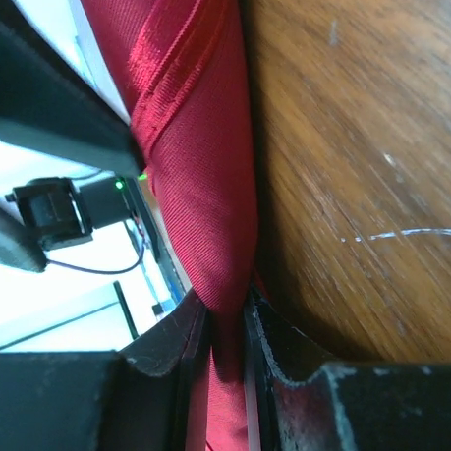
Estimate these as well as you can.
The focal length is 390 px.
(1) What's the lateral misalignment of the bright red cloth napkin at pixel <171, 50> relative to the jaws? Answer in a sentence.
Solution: Laterally, the bright red cloth napkin at pixel <171, 50> lies away from the gripper tips by 1.1 cm to the left.
